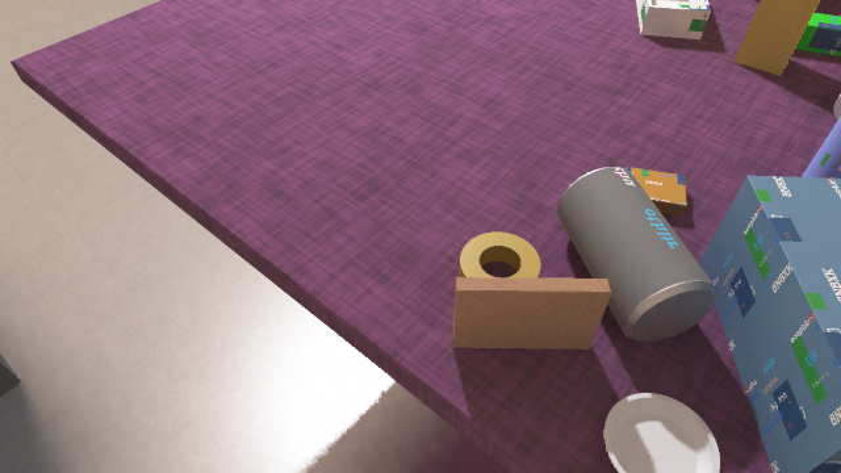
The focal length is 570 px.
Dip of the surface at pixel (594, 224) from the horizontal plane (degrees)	52
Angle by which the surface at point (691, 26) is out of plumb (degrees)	0
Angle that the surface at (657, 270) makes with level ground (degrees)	19
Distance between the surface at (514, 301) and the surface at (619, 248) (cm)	8.8
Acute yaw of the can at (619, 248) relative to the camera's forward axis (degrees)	13
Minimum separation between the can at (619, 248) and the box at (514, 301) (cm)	1.4
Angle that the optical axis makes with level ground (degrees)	48
